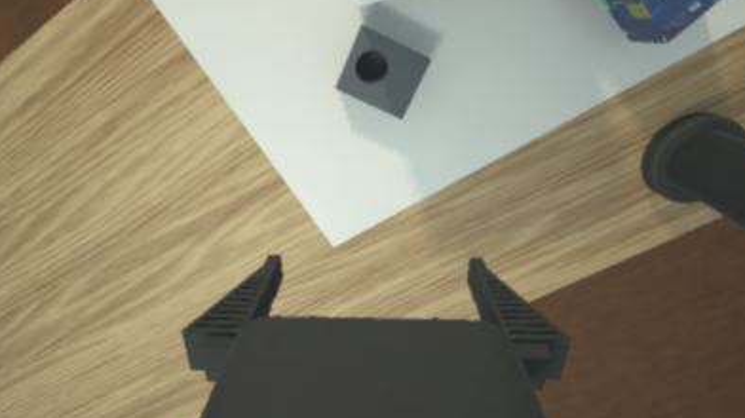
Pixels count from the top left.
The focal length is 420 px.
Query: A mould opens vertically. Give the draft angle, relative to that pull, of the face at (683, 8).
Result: ~90°
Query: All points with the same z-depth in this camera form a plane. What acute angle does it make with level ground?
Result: ~24°
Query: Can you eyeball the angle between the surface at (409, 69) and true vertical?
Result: ~90°
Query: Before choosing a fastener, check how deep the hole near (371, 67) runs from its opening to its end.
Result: ~2.3 centimeters
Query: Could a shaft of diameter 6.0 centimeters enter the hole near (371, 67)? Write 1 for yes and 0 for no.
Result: 0
